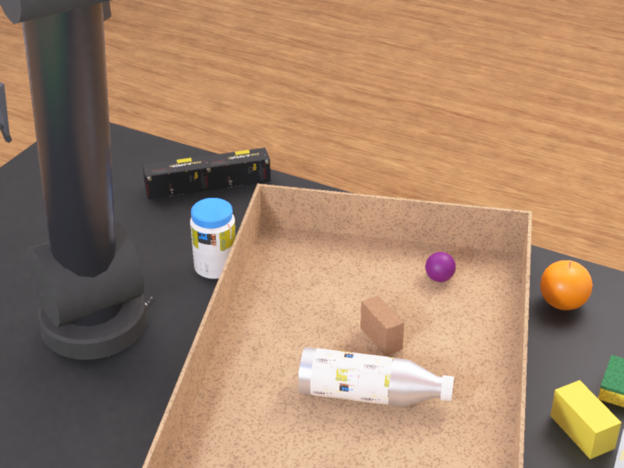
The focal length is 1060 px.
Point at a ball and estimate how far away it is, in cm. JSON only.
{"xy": [440, 267], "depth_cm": 147.1}
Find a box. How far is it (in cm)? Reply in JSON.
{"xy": [381, 325], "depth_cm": 135.8}
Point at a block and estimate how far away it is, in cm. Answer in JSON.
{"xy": [585, 419], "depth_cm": 123.2}
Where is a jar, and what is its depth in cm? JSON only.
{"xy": [211, 235], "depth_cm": 145.8}
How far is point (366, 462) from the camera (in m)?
1.234
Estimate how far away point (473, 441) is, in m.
1.259
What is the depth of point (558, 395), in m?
1.267
